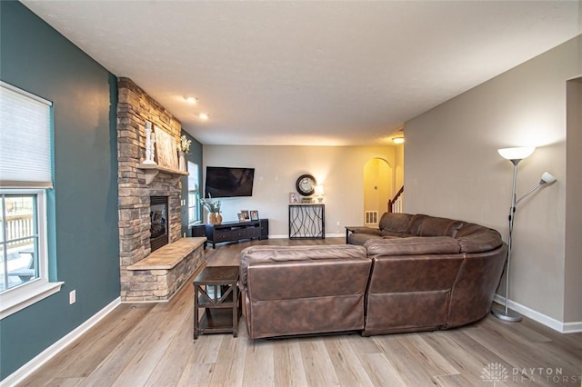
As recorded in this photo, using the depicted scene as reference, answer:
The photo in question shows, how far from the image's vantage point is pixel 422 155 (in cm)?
473

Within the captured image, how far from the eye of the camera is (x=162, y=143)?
12.9 feet

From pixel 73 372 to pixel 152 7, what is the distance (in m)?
2.73

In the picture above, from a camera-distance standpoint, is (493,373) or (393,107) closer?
(493,373)

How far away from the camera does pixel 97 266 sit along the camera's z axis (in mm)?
2770

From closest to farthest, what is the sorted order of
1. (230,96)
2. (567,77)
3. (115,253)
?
(567,77) < (115,253) < (230,96)

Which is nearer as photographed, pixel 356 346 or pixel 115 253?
pixel 356 346

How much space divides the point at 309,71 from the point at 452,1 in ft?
4.65

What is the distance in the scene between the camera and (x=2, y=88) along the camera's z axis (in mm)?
1775

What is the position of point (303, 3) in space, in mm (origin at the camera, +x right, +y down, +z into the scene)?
(86, -1332, 1861)

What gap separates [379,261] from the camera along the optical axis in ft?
7.31

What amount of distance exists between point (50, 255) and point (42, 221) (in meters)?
0.30

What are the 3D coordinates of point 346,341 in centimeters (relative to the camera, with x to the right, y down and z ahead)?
(49, 132, 237)

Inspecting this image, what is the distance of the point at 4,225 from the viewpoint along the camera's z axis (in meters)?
1.84

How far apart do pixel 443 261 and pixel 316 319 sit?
3.94ft

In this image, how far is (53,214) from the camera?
7.26ft

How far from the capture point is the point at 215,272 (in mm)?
2811

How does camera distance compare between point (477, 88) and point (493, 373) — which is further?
point (477, 88)

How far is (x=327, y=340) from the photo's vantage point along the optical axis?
2.39 metres

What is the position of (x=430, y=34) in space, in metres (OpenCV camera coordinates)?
(1.18, -1.35, 2.26)

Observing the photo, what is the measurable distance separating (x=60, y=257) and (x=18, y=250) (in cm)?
36

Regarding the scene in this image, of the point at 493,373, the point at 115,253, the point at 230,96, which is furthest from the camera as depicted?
the point at 230,96

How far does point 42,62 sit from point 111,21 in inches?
25.0
